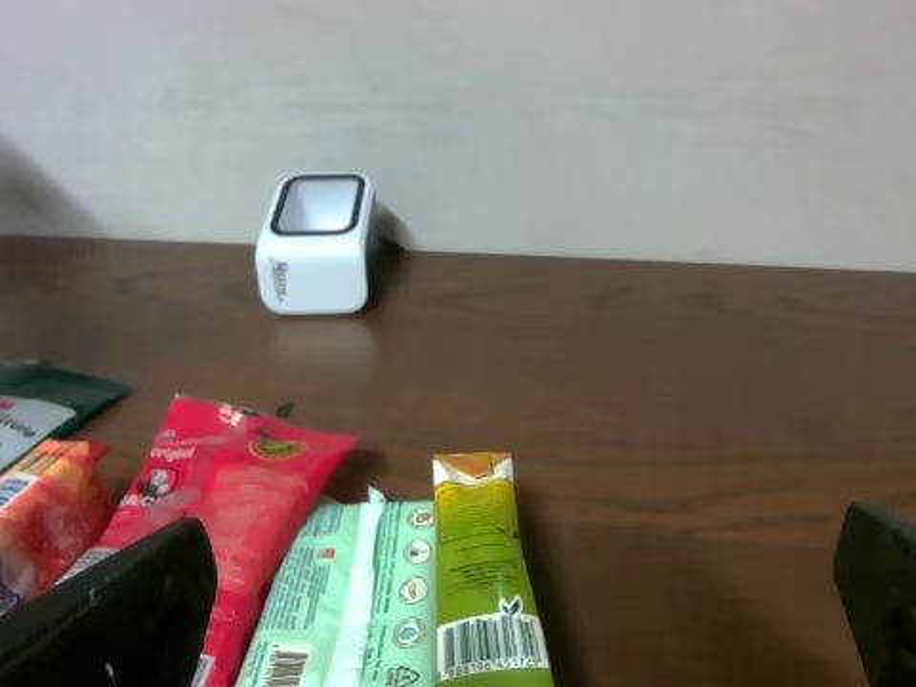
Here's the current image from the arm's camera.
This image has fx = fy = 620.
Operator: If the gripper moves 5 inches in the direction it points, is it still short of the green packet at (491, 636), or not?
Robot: no
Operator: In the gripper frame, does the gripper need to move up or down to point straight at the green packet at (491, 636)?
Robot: down
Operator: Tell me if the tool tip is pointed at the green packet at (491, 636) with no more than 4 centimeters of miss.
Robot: no
